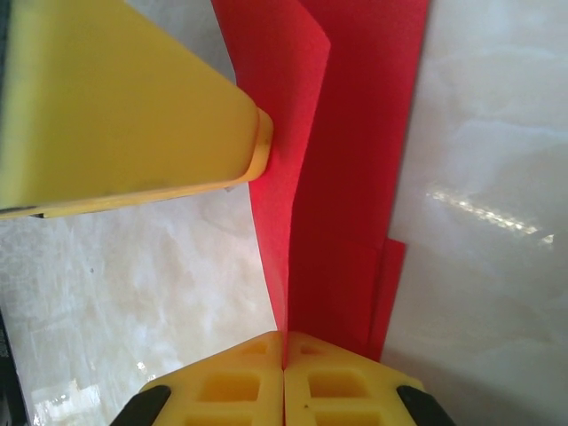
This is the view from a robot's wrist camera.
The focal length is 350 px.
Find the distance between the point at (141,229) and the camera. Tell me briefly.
About 16.2cm.

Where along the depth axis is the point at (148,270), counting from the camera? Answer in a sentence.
It's about 15.6cm away.

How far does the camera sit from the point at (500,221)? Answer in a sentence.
I'd estimate 6.6cm.

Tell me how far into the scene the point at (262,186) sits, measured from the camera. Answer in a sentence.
It's roughly 9.9cm from the lens.

